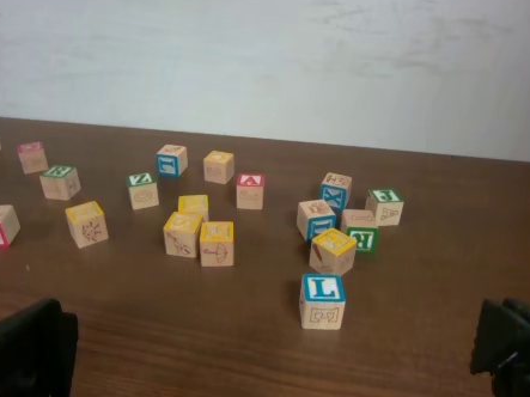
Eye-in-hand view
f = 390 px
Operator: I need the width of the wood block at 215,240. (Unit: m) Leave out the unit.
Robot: 0.030
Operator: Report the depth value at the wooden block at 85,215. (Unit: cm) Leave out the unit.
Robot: 38.0
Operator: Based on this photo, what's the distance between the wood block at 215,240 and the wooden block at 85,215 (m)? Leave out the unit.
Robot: 0.136
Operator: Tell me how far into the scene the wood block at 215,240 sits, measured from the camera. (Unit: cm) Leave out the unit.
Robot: 35.2
